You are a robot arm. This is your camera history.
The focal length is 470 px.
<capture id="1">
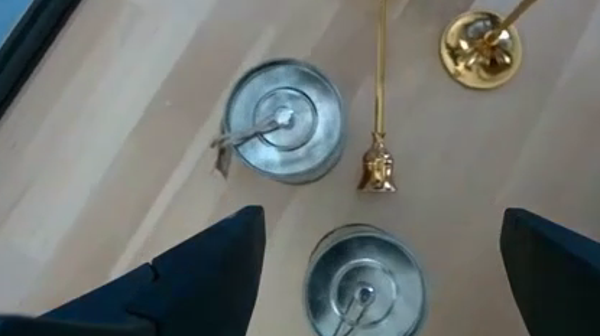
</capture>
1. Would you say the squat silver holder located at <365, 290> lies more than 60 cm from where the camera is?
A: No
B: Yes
A: No
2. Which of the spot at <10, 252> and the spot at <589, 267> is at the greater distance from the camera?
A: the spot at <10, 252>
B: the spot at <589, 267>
A: the spot at <10, 252>
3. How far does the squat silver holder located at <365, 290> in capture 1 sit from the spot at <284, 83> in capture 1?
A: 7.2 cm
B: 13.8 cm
B: 13.8 cm
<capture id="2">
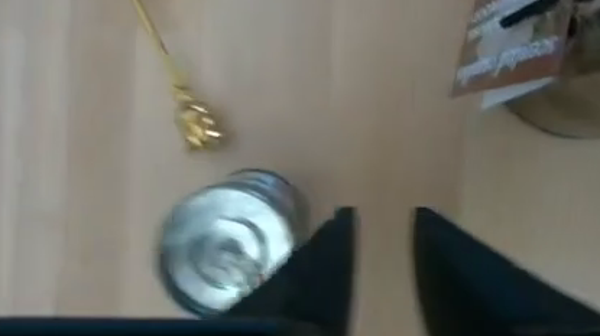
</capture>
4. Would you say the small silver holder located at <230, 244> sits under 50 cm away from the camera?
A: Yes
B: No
A: Yes
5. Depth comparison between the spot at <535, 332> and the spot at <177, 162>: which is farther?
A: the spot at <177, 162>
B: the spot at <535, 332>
A: the spot at <177, 162>
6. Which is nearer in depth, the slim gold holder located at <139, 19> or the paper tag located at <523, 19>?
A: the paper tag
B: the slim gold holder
A: the paper tag
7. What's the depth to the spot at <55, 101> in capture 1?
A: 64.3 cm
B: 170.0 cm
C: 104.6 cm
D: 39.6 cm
D: 39.6 cm
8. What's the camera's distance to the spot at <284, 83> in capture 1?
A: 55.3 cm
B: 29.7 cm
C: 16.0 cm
B: 29.7 cm
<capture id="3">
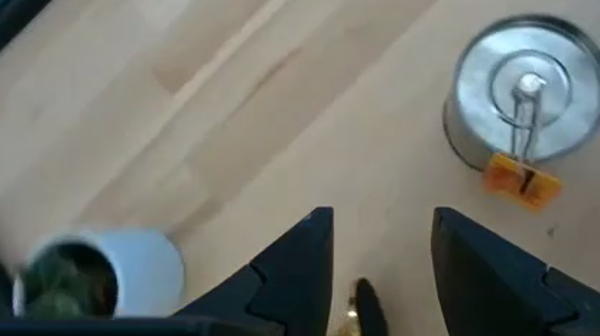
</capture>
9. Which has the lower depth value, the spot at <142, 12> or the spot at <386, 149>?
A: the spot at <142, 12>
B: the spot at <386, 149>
B: the spot at <386, 149>
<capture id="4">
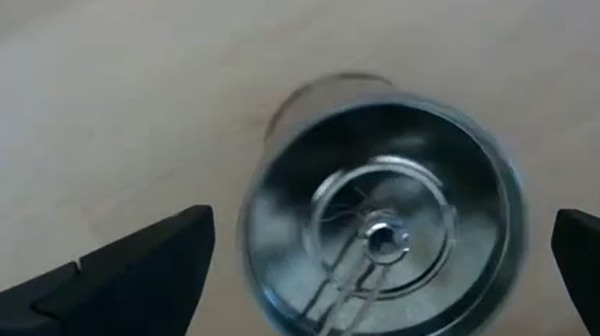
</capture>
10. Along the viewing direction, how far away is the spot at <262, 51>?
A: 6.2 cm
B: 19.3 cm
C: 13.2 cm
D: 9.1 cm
B: 19.3 cm
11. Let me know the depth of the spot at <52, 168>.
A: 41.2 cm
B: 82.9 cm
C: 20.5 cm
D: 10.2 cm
C: 20.5 cm
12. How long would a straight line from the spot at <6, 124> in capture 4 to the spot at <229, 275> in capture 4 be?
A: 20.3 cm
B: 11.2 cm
B: 11.2 cm
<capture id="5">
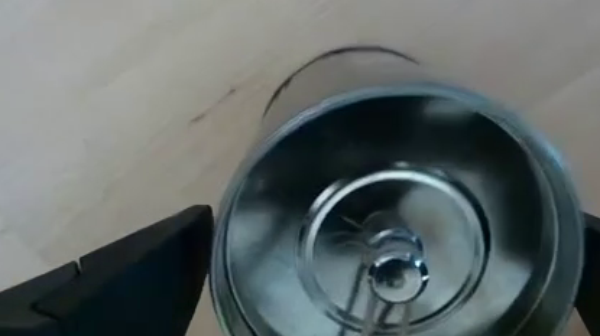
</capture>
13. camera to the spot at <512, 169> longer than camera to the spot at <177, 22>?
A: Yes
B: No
B: No
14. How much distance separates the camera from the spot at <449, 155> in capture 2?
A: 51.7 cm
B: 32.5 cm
B: 32.5 cm
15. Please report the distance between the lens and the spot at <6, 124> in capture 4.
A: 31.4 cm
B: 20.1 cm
B: 20.1 cm
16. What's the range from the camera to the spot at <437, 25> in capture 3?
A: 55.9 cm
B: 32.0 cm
B: 32.0 cm
